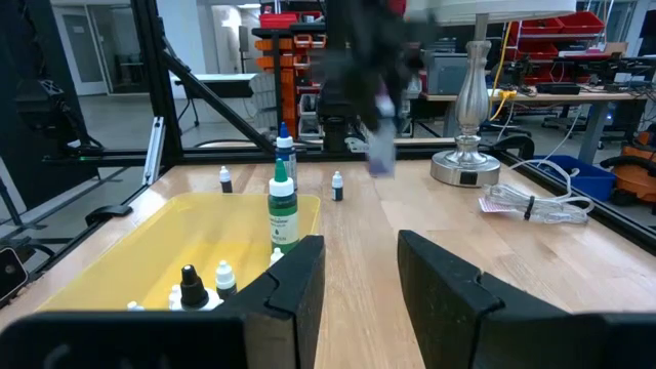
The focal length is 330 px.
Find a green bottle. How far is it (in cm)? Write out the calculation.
Location: (283, 203)
Edges: (268, 207), (296, 205)
Span in pixels = sqrt((296 - 268)^2 + (207 - 205)^2) = 28 px
Real span: about 3.1 cm
Distance = focal length * real span / span in pixels = 330 * 3.1 / 28 = 36.5 cm
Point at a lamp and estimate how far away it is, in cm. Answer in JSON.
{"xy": [465, 168], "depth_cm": 59.0}
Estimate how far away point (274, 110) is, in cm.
270.2
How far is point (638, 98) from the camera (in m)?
2.31
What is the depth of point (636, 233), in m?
0.42
